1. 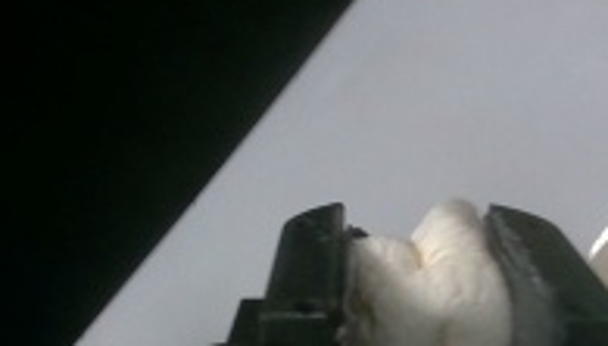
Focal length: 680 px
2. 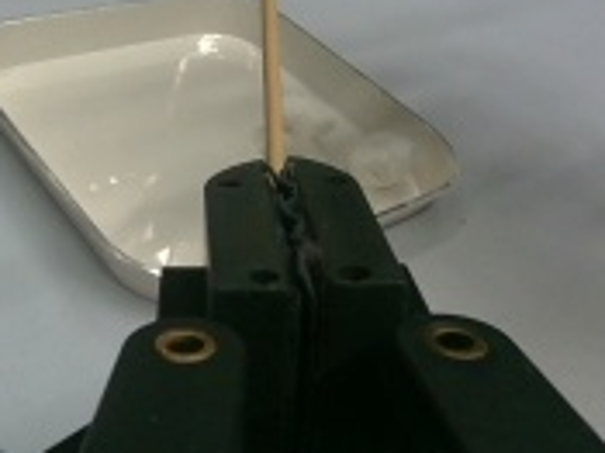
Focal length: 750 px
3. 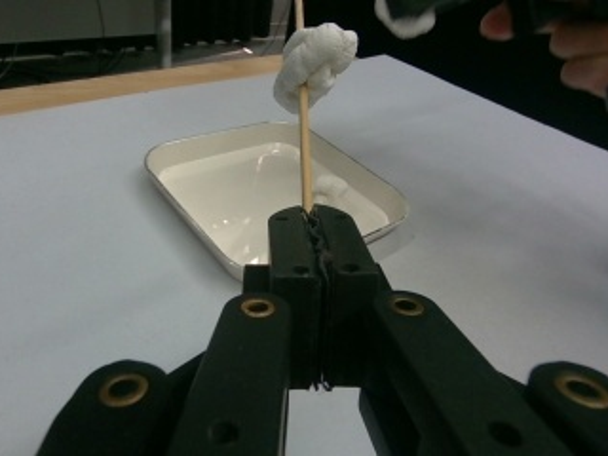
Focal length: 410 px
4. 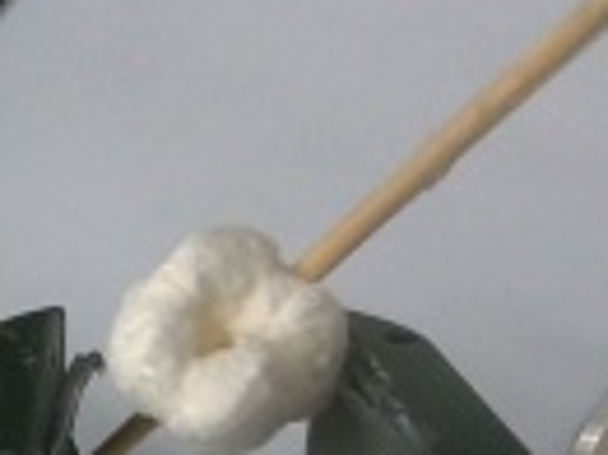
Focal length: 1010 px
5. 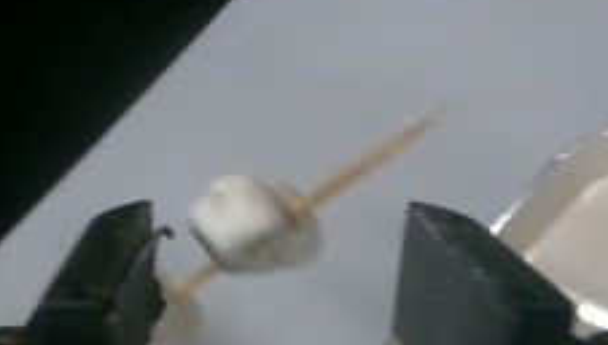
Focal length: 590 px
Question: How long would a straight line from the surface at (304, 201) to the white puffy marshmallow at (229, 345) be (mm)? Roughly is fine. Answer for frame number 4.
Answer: My estimate is 198 millimetres.

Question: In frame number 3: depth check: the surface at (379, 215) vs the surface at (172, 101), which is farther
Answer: That's the surface at (172, 101).

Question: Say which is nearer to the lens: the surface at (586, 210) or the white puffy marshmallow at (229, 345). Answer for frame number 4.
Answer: The white puffy marshmallow at (229, 345) is closer to the camera.

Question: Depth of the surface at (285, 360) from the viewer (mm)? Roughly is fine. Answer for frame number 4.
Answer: It's roughly 87 millimetres from the lens.

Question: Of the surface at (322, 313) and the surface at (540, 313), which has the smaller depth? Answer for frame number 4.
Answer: The surface at (322, 313) is nearer.

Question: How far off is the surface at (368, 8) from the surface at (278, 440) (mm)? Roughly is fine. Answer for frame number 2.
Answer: Approximately 377 millimetres.

